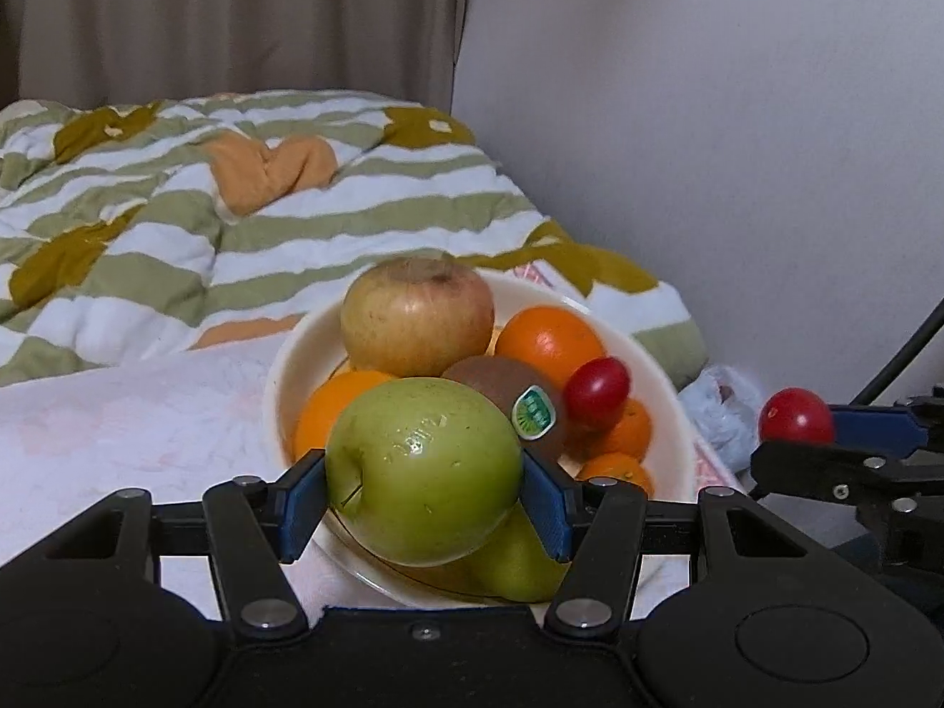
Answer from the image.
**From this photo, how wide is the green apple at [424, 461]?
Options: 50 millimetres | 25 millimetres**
50 millimetres

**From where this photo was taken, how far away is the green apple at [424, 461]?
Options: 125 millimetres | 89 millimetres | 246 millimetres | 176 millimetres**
125 millimetres

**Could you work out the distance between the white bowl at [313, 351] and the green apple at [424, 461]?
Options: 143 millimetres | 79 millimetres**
143 millimetres

